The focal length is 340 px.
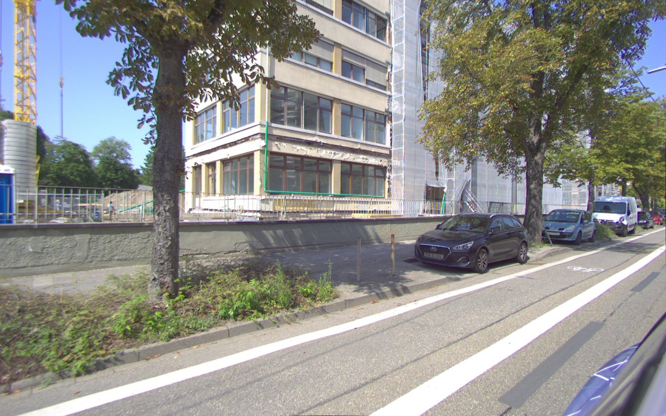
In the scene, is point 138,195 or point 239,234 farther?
point 138,195

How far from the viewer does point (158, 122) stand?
15.6 ft

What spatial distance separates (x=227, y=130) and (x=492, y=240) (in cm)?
2081

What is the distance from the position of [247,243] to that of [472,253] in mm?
6045

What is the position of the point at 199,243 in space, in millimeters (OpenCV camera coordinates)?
(-3354, 1002, 8964)

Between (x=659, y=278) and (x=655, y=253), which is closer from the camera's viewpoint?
(x=659, y=278)

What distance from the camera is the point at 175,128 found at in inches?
187

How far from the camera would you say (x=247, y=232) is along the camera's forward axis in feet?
32.3

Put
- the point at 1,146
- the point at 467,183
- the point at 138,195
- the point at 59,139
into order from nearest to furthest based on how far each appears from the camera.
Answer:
the point at 1,146 → the point at 467,183 → the point at 138,195 → the point at 59,139

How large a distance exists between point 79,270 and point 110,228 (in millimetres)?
995

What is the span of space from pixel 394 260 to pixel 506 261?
3.63 meters

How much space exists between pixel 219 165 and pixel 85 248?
18.0 m

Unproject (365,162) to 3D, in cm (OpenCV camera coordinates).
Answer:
(277, -308, 2616)

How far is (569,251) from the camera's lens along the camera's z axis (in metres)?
13.1

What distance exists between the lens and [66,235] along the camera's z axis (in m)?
7.16

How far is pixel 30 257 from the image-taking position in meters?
6.79

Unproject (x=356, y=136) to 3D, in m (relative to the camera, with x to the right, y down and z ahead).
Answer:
(2.20, -5.12, 26.97)

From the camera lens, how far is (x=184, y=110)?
489 centimetres

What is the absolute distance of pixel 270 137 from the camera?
818 inches

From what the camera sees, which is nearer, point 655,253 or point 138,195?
point 655,253

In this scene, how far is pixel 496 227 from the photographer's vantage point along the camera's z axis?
9.32 m

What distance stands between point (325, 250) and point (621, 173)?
28.2 m

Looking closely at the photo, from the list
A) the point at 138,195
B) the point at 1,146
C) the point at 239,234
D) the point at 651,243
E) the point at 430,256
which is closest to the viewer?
the point at 430,256
